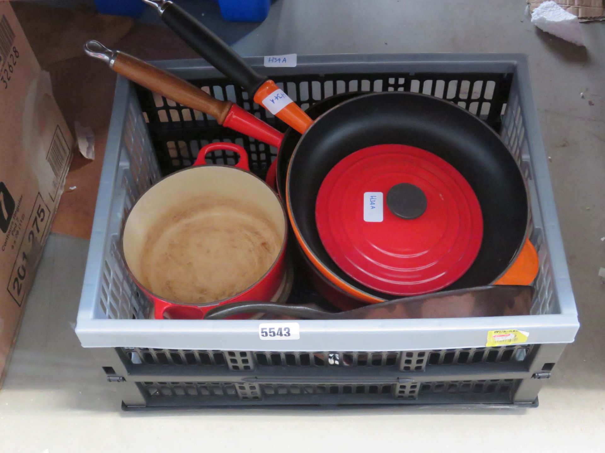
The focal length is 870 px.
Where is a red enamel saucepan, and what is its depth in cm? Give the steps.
Location: (206, 238)
Edge pixels: (135, 282), (276, 196)
Span in the image = √((276 − 135)² + (282 − 196)²) = 165 px
Actual span ≈ 18.8 cm
Distance from the camera = focal length × actual span ÷ span in the image = 870 × 18.8 ÷ 165 = 99.1 cm
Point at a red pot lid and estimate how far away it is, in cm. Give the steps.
Location: (399, 219)
Edge pixels: (320, 188), (478, 250)
Span in the image = √((478 − 320)² + (250 − 188)²) = 170 px
Actual span ≈ 18.0 cm
Distance from the camera = focal length × actual span ÷ span in the image = 870 × 18.0 ÷ 170 = 92.1 cm
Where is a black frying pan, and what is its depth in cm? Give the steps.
Location: (431, 137)
Edge pixels: (295, 148), (526, 197)
Span in the image = √((526 − 295)² + (197 − 148)²) = 236 px
Actual span ≈ 25.9 cm
Distance from the camera = focal length × actual span ÷ span in the image = 870 × 25.9 ÷ 236 = 95.5 cm
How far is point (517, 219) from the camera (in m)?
0.906
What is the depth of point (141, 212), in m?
0.944
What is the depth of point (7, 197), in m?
1.001
